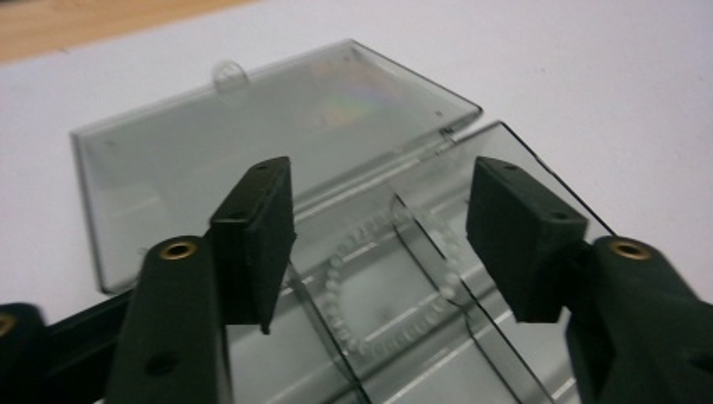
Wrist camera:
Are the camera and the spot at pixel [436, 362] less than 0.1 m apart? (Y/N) N
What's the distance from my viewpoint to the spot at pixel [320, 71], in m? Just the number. 0.248
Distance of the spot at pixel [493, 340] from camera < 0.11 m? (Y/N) N
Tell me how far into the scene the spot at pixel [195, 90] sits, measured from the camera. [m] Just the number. 0.228
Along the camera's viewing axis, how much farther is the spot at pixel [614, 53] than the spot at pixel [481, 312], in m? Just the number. 0.145
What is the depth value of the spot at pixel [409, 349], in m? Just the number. 0.158
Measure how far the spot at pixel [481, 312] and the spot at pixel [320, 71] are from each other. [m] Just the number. 0.182
